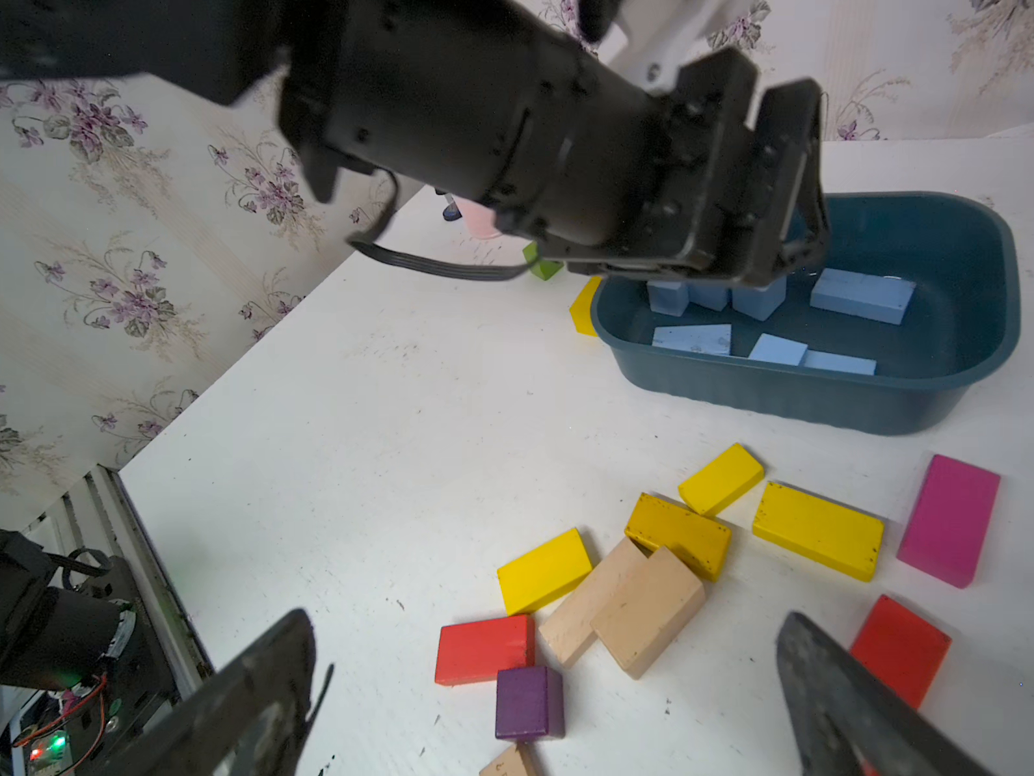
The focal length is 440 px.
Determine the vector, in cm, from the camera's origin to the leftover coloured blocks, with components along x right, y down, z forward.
[15.2, 7.6, 24.9]

